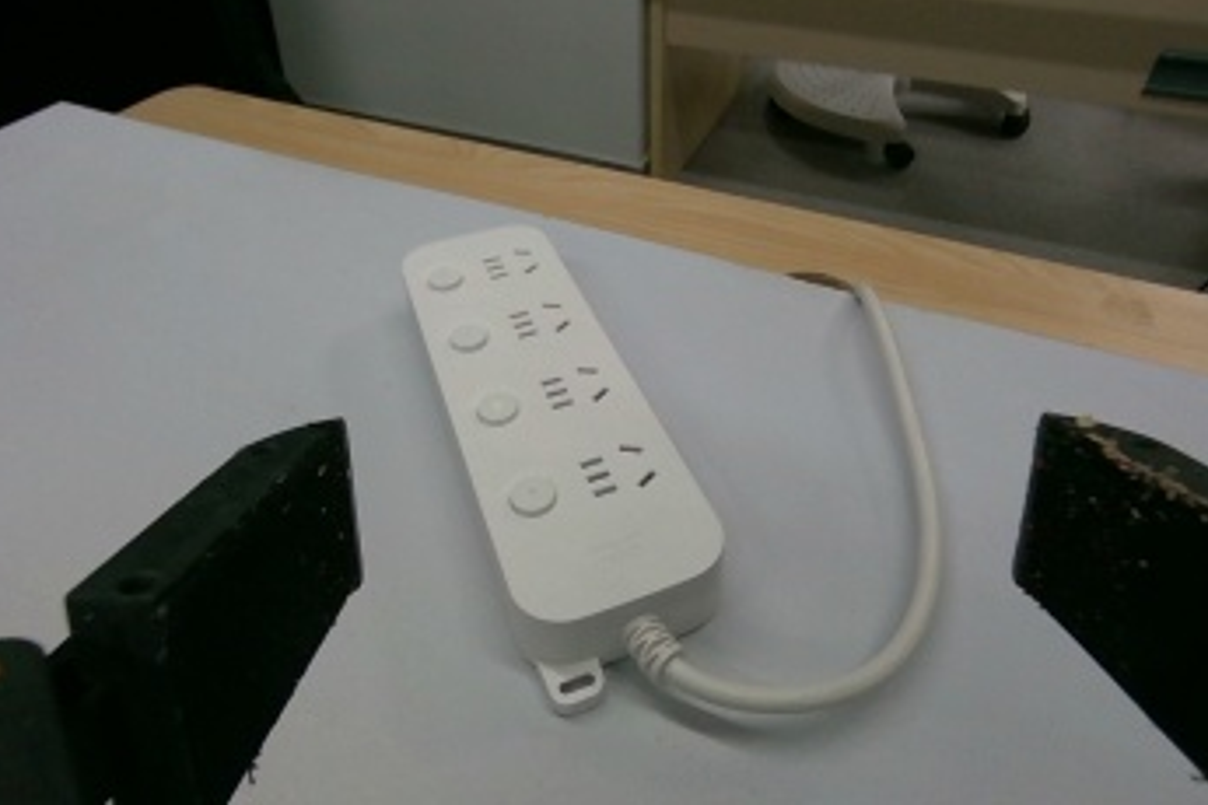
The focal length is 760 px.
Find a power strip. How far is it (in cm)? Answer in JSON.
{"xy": [600, 516], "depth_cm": 23.3}
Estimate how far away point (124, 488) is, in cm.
28.9
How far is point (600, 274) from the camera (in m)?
0.370
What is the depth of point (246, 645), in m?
0.066
